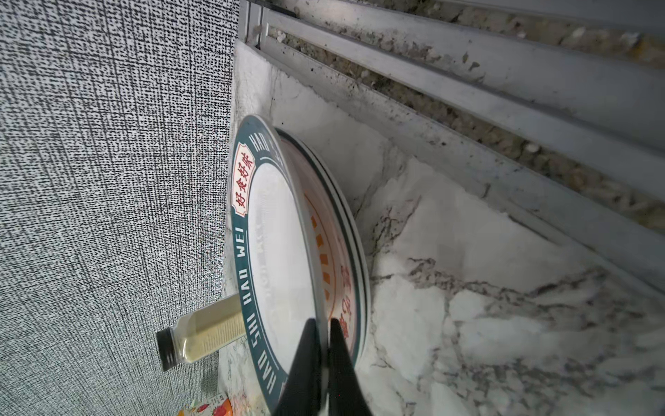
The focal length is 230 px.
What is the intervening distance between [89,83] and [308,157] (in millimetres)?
263

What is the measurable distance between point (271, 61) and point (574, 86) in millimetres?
183

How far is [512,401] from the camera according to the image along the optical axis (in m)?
0.088

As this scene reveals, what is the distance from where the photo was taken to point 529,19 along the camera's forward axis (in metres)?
0.097

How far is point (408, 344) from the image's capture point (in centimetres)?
12.1

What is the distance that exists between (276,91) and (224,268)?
33.8 centimetres

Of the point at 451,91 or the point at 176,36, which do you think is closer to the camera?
the point at 451,91

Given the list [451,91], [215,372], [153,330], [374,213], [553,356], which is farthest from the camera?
[215,372]

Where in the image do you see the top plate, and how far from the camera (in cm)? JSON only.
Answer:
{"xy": [276, 234], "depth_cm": 18.3}

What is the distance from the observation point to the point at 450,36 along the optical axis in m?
0.115

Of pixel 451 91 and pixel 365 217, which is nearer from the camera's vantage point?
pixel 451 91

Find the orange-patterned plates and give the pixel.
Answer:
(336, 252)

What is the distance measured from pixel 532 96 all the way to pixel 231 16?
0.292 meters

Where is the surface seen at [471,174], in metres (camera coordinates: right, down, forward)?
(0.062, -0.011, 0.098)

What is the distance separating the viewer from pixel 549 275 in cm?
7.4

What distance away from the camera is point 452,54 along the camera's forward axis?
0.372ft

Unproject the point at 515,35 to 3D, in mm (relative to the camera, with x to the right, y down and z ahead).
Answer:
(83, -67, 100)

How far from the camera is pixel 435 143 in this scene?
4.30 inches

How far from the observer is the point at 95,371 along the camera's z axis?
17.97 inches
